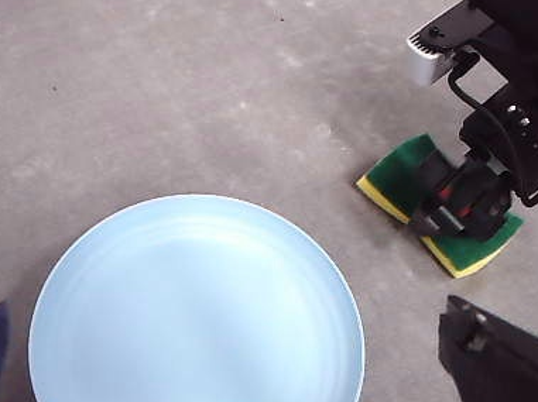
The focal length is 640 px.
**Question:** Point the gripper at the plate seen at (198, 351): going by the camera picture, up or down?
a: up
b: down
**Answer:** b

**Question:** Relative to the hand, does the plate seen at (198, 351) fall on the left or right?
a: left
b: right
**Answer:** a

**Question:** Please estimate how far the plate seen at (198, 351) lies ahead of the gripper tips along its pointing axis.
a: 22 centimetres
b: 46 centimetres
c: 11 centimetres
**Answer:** a

